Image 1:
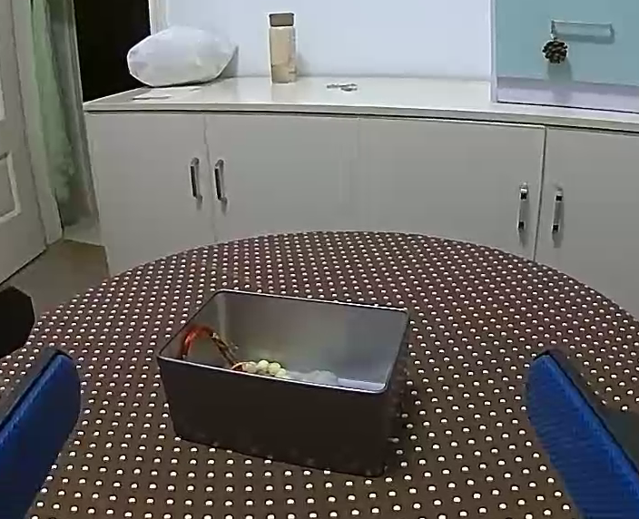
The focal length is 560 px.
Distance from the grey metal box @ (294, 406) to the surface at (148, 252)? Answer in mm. approx 1243 mm
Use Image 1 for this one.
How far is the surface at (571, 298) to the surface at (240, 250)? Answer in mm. Roughly 356 mm.
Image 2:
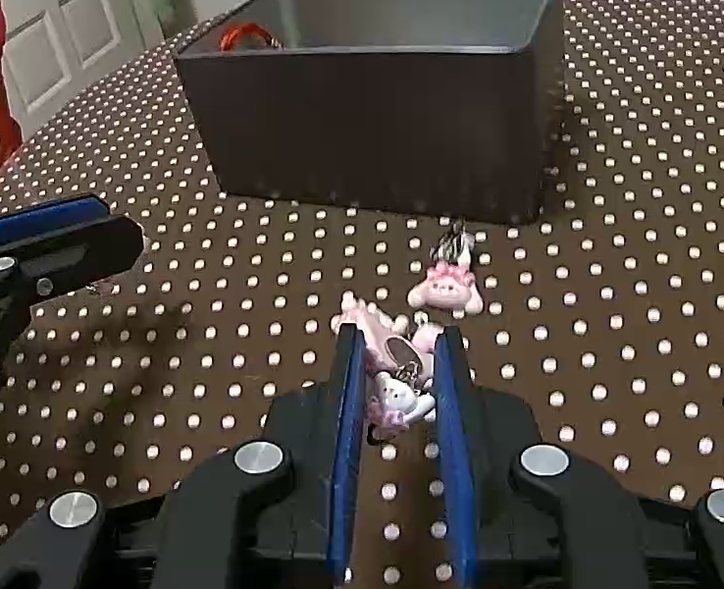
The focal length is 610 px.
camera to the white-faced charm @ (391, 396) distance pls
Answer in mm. About 124 mm.
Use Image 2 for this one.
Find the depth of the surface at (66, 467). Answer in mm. It's about 170 mm away.
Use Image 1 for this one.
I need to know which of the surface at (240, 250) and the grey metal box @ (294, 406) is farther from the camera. It's the surface at (240, 250).
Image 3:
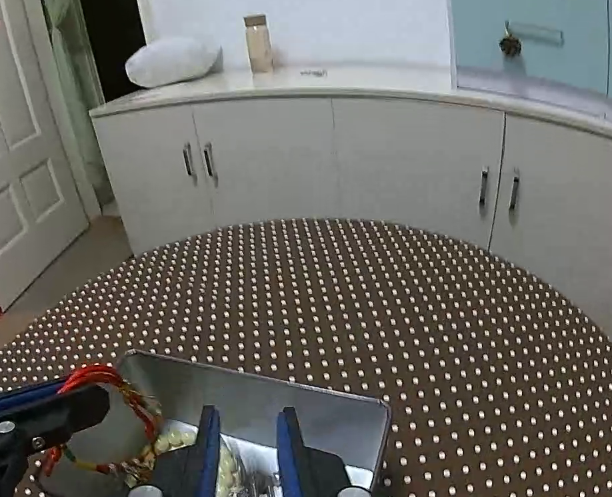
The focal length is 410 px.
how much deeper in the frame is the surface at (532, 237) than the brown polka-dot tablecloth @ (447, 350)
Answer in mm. The surface at (532, 237) is farther by 559 mm.
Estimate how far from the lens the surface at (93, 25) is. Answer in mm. The surface at (93, 25) sits about 1906 mm away.
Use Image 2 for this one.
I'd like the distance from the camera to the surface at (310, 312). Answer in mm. Its depth is about 200 mm.
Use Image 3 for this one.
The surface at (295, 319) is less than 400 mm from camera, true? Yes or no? Yes
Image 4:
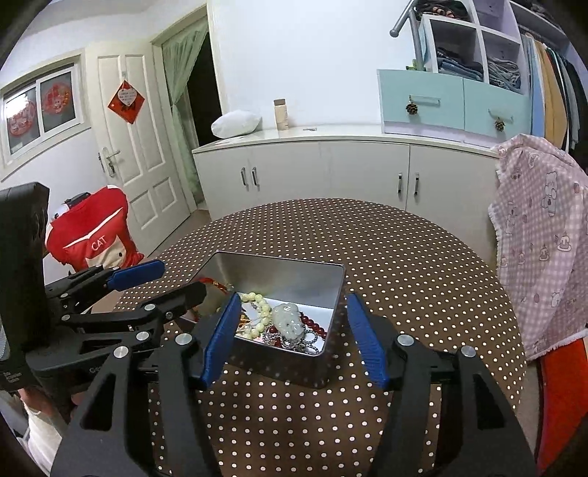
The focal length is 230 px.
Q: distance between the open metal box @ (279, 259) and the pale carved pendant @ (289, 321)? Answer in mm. About 61 mm, straight-line.
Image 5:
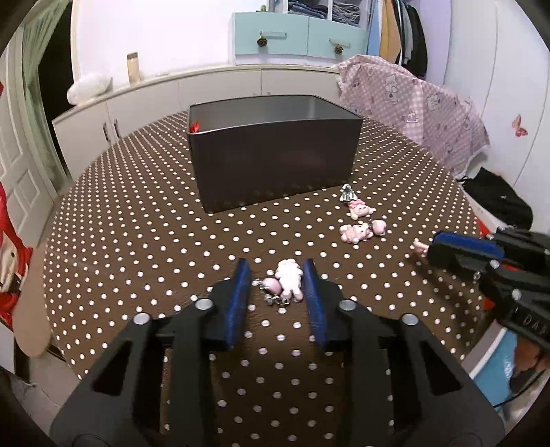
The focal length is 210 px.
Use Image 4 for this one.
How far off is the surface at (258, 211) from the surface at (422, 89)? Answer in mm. I get 815 mm.
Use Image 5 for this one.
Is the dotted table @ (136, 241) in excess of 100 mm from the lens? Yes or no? Yes
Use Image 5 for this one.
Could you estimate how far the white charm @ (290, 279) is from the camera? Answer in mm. It's roughly 117 mm from the lens.
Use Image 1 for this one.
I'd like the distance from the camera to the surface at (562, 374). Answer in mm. That's 103 mm.
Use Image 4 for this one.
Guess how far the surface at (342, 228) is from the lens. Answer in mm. Somewhere near 368 mm.
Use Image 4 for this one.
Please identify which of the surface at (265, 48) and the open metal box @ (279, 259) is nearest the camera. I'd say the open metal box @ (279, 259).
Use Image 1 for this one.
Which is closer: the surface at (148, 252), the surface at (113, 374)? The surface at (113, 374) sits closer.
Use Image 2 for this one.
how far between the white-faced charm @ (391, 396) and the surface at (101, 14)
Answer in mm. roughly 2305 mm
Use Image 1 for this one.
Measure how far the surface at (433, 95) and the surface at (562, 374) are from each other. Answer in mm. About 1168 mm, straight-line.
